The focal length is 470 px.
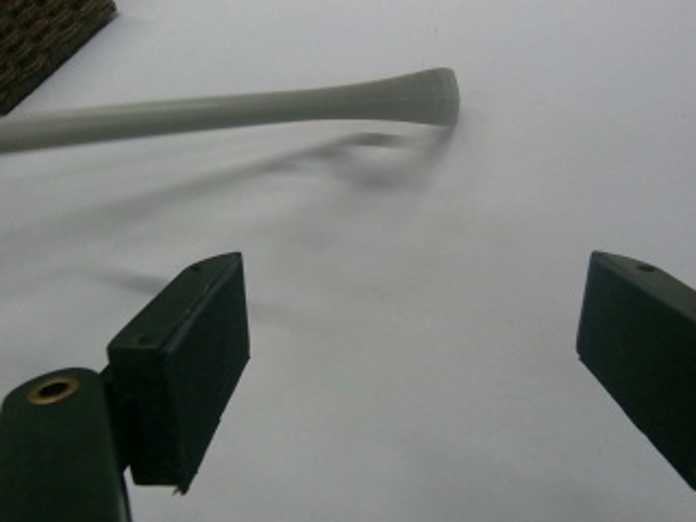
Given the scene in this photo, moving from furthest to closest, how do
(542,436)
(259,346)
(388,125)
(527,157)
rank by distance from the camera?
(388,125)
(527,157)
(259,346)
(542,436)

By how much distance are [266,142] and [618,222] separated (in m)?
0.20

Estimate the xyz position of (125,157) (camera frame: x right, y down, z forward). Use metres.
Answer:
(-0.148, -0.069, 0.320)

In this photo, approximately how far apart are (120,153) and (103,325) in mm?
137

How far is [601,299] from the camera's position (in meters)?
0.09

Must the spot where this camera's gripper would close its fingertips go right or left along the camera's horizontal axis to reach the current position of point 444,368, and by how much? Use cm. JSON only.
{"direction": "right", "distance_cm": 2.4}

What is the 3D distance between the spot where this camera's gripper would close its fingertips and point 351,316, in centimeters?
9.8

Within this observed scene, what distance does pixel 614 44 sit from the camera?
264 mm

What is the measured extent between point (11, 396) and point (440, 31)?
32.0cm

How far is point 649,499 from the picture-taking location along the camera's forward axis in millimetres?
143

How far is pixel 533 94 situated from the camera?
0.844 ft

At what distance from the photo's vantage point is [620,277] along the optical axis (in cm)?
8.5

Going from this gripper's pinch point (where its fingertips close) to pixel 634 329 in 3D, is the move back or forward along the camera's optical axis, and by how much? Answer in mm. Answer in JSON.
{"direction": "back", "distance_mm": 30}

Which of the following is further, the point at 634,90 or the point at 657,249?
the point at 634,90

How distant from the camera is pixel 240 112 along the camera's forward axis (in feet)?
0.91

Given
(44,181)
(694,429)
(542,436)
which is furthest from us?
(44,181)

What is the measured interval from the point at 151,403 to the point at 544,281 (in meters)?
0.17

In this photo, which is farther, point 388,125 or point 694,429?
point 388,125

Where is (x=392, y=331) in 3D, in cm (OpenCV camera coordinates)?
(1.9, 3.0, 19.9)

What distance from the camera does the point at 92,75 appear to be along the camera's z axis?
15.74 inches

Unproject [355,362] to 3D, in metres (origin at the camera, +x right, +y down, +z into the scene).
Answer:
(0.003, 0.042, 0.195)

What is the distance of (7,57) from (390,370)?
408 millimetres

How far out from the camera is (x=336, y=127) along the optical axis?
0.28 m

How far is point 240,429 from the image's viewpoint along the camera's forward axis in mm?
191

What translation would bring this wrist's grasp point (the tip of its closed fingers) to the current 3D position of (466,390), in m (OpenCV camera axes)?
(0.031, 0.042, 0.065)

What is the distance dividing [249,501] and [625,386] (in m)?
0.14
